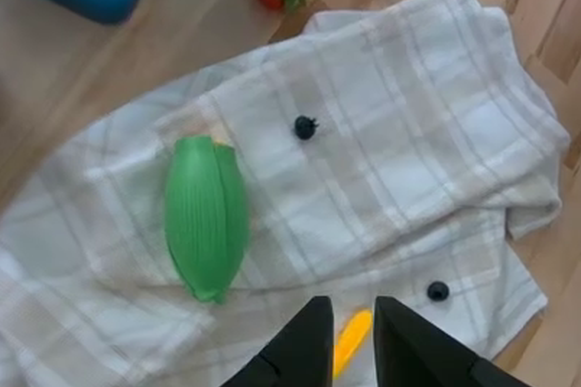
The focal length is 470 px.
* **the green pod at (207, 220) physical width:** 4 centimetres
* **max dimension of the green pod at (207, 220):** 9 centimetres
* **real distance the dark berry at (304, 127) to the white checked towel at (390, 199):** 8 centimetres
